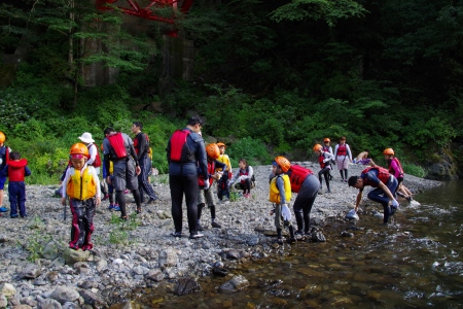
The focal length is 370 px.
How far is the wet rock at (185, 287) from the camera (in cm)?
481.2
